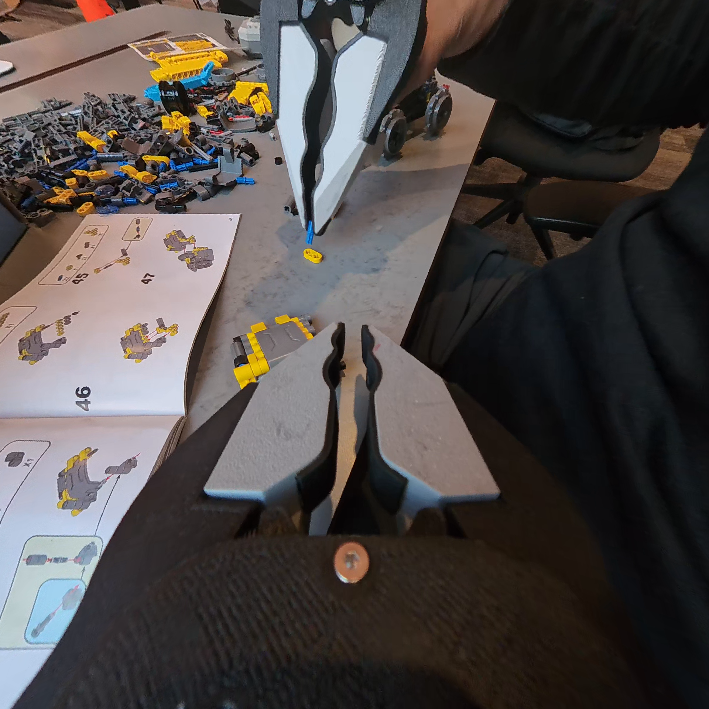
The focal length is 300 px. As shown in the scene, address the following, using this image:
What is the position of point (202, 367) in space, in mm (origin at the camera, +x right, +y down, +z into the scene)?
(-90, 8, 177)

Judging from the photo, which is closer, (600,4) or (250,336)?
(250,336)

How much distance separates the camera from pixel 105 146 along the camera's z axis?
0.966 ft

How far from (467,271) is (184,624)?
356 millimetres

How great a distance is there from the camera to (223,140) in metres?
0.31

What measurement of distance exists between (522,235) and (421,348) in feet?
4.25

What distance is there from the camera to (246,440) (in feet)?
0.25

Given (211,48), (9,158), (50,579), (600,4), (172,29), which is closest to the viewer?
(50,579)

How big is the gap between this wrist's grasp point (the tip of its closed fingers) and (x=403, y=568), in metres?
0.12

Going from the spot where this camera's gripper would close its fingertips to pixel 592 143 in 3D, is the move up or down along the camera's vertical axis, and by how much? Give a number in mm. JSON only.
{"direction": "up", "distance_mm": 574}

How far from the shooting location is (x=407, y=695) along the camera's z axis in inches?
1.48

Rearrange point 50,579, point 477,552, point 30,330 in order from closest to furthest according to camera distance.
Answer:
point 477,552 < point 50,579 < point 30,330

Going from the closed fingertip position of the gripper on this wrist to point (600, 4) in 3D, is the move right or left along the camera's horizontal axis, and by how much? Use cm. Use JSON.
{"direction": "right", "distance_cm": 16.3}

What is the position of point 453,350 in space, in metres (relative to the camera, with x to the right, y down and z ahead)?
(0.096, -0.004, 0.289)

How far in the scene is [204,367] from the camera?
17.7 centimetres

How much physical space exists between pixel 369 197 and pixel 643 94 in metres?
0.22

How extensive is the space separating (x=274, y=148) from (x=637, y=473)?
1.273ft

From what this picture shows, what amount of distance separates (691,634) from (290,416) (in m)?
0.15

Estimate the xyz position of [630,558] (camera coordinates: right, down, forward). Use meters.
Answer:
(0.104, 0.077, 0.112)

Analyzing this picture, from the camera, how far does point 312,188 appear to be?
201mm

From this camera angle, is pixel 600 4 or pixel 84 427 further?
pixel 600 4

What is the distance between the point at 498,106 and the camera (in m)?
0.89

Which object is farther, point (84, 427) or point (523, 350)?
point (523, 350)

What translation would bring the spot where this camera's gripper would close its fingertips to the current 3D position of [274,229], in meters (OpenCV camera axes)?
(-0.066, -0.088, 0.094)

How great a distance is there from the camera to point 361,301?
0.680 ft

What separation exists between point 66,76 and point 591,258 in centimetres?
66.8

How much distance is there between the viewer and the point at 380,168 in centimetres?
30.2
